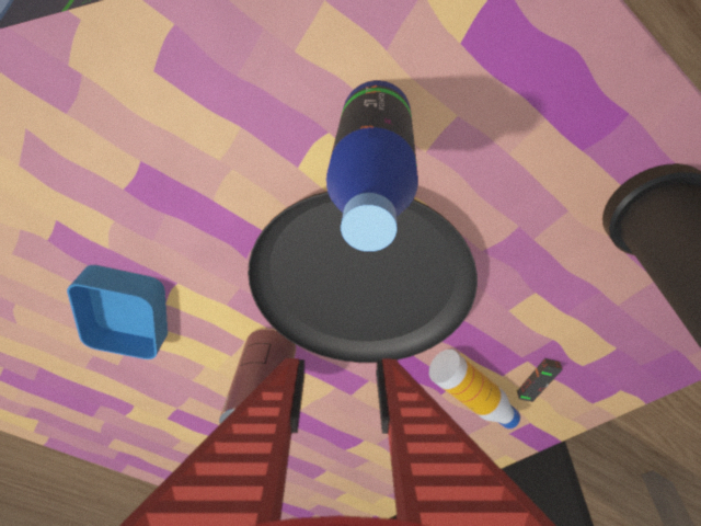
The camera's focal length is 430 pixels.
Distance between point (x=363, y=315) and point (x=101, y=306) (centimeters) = 33.0
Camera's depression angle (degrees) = 51
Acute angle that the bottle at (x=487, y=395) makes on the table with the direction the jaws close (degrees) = 44
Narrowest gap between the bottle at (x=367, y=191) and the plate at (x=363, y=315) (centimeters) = 2.9
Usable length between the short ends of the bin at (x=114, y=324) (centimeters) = 11.0
